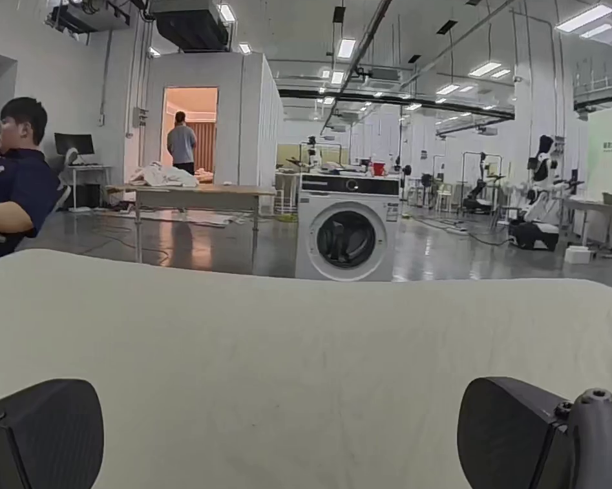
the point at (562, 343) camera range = 0.638 m
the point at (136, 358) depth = 0.536 m
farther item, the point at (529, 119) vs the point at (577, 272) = the point at (529, 119)
